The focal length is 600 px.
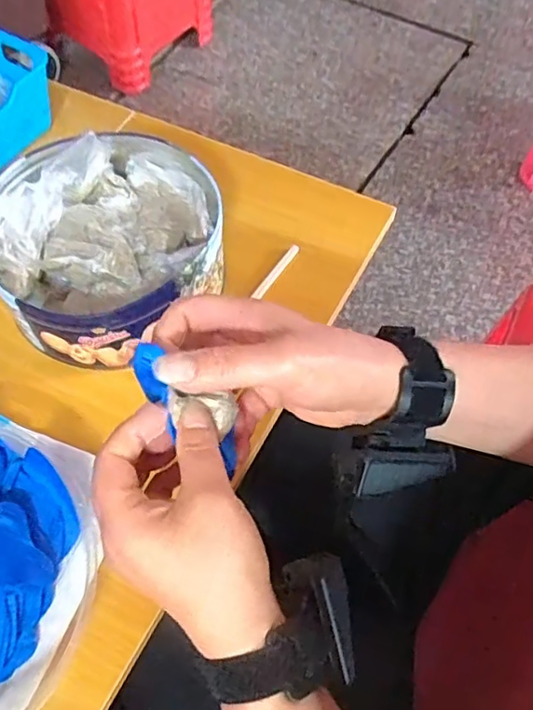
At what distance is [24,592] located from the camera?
14.69 inches

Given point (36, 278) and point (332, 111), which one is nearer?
point (36, 278)

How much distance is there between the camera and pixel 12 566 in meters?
0.378

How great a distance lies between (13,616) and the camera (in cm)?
36.5

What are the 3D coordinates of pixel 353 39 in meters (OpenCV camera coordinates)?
(0.199, -0.717, 1.490)

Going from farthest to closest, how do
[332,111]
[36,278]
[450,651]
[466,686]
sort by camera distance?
[332,111], [36,278], [450,651], [466,686]

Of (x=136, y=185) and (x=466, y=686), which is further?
(x=136, y=185)

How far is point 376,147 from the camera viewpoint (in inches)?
51.97

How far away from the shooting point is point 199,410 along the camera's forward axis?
325mm

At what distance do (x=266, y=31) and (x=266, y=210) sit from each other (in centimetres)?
110.4

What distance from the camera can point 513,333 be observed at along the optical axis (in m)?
0.837

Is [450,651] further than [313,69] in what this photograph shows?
No

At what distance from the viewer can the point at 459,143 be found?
4.310ft

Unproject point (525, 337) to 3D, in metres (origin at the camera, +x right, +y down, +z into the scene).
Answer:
(0.351, -0.020, 0.834)

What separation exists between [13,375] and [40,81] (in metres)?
0.288

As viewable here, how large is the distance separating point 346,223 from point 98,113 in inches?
11.25

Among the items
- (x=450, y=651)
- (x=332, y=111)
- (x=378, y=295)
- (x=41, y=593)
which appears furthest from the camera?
(x=332, y=111)

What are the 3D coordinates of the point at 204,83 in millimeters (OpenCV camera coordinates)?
(-138, -586, 1394)

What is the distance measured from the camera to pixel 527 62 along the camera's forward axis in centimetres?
139.6

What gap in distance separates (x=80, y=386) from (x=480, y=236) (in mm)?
925

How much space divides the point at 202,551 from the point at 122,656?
0.155 meters

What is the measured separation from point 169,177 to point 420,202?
0.802m

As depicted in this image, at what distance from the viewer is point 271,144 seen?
1321 mm
